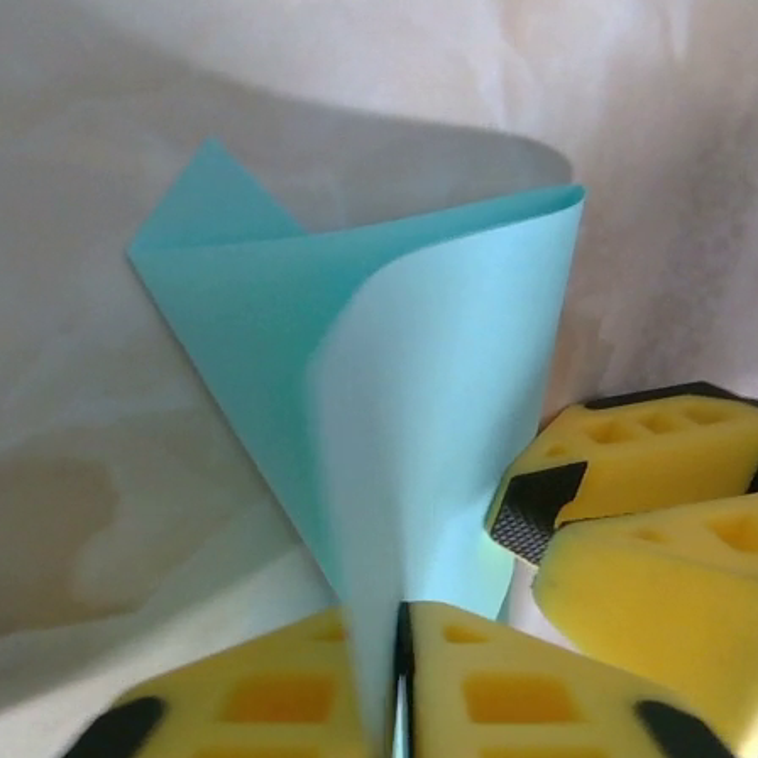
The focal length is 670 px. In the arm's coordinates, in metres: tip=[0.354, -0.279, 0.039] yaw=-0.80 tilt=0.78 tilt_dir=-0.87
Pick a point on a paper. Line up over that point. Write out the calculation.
Paper: pixel (374, 357)
Spot straight below the gripper: (312, 559)
Gap right in the picture ≈ 0.010 m
Gap up in the picture ≈ 0.033 m
Picture right, in the arm's axes = (cos(yaw), sin(yaw)) = (cos(-0.80), sin(-0.80)) = (0.697, -0.717)
Picture up, in the arm's axes = (-sin(yaw), cos(yaw)) = (0.717, 0.697)
Move = gap right · picture right + gap up · picture up = 0.010 · (0.697, -0.717) + 0.033 · (0.717, 0.697) = (0.031, 0.016) m
New position = tip + move = (0.354, -0.279) + (0.031, 0.016) = (0.385, -0.263) m
Distance to move = √(0.031² + 0.016²) = 0.035 m
Lined up before moving (within 0.02 m)? 0.035 ≥ 0.02, so no
